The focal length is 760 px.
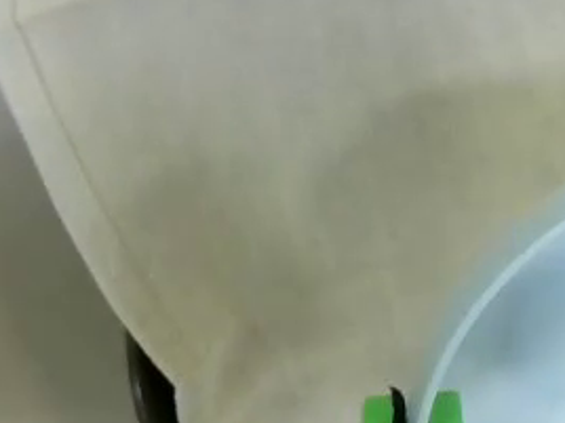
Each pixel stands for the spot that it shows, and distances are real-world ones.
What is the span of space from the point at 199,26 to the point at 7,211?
76mm

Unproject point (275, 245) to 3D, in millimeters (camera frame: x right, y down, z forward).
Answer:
(-2, 10, 216)

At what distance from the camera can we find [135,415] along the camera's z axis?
0.769ft

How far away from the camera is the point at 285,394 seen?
230mm

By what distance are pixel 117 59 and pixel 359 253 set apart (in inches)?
3.45

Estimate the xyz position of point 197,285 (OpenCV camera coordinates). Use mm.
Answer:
(-24, 21, 217)

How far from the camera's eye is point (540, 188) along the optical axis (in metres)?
0.221

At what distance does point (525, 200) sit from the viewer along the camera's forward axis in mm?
221

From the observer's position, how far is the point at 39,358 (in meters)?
0.224

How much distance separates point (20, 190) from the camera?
20.6cm

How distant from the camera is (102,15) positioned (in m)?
0.185

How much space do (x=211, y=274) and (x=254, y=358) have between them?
0.099 ft

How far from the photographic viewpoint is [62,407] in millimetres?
230

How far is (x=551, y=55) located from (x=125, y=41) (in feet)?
0.392

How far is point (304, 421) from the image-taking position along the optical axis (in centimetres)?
23.2

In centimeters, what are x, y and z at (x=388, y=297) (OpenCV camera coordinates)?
(3.1, 2.6, 22.6)

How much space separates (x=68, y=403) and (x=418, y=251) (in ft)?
0.388

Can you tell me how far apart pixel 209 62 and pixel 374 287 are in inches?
3.23
